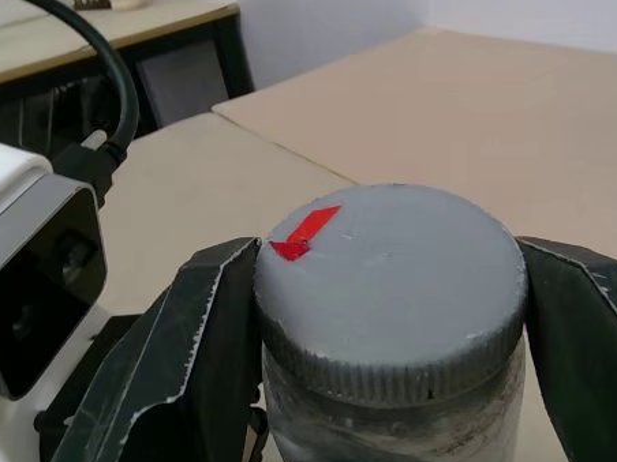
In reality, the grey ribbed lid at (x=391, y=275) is 4cm wide.
